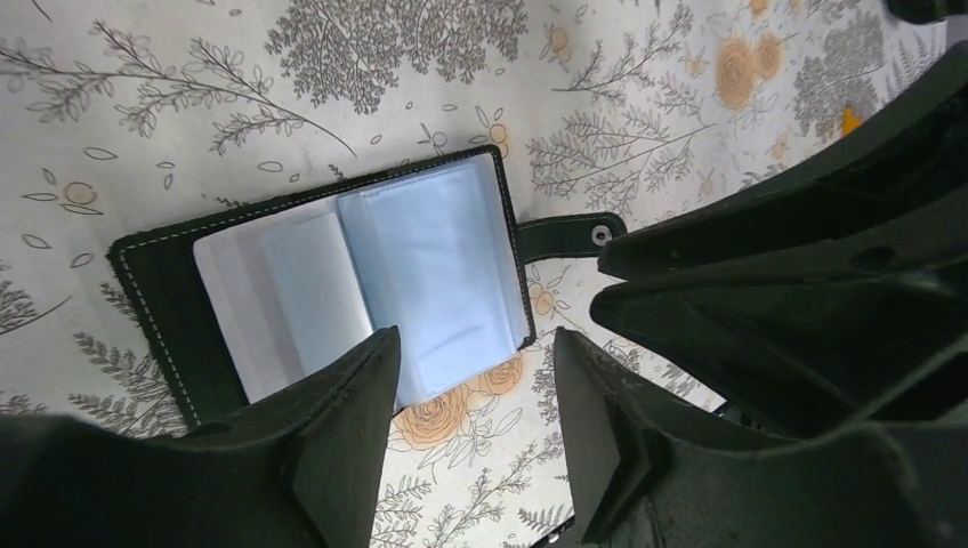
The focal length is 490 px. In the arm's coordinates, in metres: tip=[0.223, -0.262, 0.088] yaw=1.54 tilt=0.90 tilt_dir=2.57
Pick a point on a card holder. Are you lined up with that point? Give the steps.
Card holder: pixel (152, 256)
Spot straight below the gripper: (394, 305)
Error right in the picture ≈ -0.084 m
Error up in the picture ≈ 0.023 m
Picture right, in the arm's axes = (cos(yaw), sin(yaw)) = (cos(1.54), sin(1.54)) = (0.031, 1.000)
Picture up, in the arm's axes = (-sin(yaw), cos(yaw)) = (-1.000, 0.031)
Move = error right × picture right + error up × picture up = -0.084 × (0.031, 1.000) + 0.023 × (-1.000, 0.031) = (-0.026, -0.083) m
Target = tip + move = (0.223, -0.262) + (-0.026, -0.083) = (0.197, -0.345) m
Distance to move = √((-0.026)² + (-0.083)²) = 0.087 m
Lined up (within 0.02 m)? 0.087 ≥ 0.02, so no
